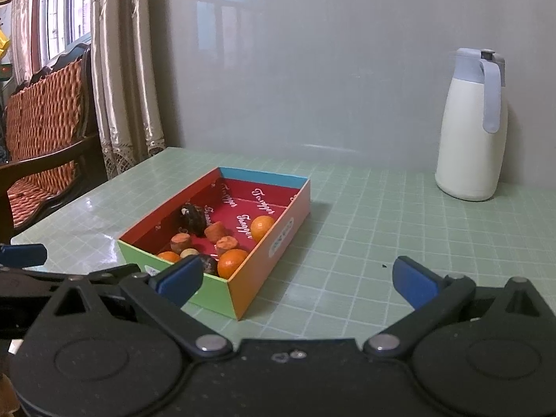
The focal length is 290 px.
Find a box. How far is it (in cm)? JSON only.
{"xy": [232, 196], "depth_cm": 49.7}
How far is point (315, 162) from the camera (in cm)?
64.4
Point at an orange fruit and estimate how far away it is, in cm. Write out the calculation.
Position in the image: (256, 226)
Opposite edges: (251, 236), (268, 216)
Size in pixels = sqrt((268 - 251)^2 + (236 - 216)^2) = 26 px
True size: about 3.3 cm
Distance from the camera = focal length * true size / size in pixels = 290 * 3.3 / 26 = 36.8 cm
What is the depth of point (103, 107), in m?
0.698
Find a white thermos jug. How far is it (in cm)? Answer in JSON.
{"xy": [475, 114], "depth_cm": 39.6}
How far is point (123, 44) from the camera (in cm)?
65.8
